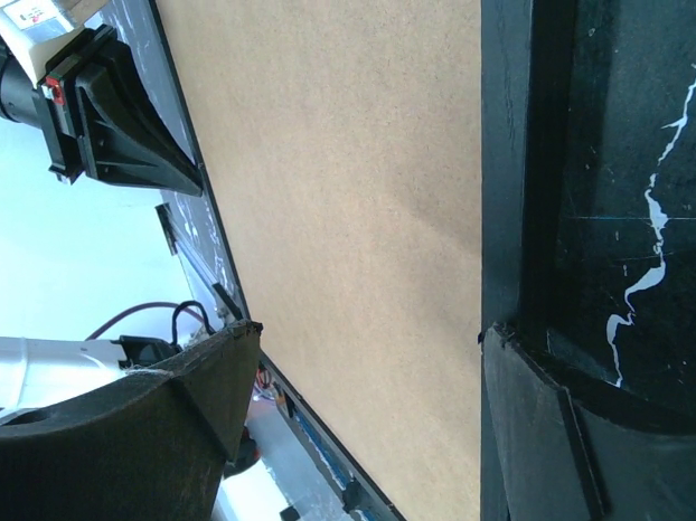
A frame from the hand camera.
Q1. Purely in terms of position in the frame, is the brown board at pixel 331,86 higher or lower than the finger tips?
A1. Higher.

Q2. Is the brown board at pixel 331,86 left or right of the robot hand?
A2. Left.

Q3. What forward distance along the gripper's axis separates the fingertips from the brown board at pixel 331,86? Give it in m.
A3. Approx. 0.097m.

